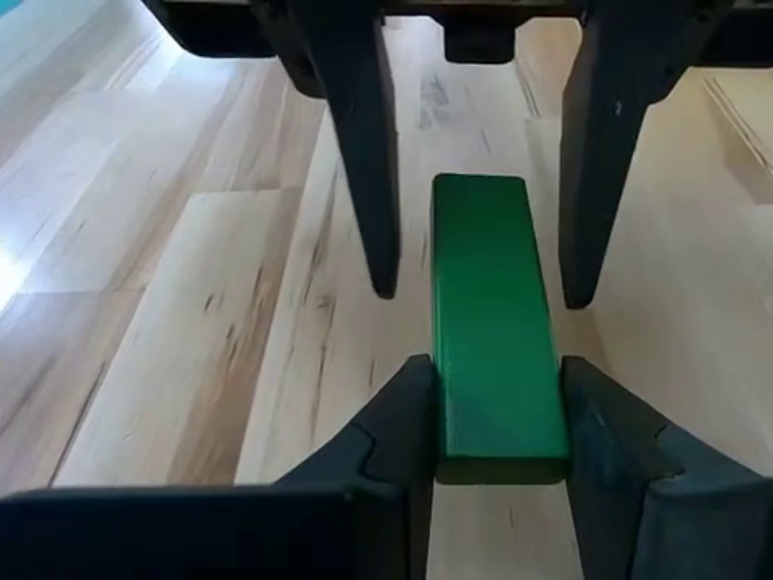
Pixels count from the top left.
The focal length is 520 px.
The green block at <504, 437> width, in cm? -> The green block at <504, 437>: about 2.3 cm.
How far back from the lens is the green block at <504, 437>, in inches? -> It's 3.6 in away.
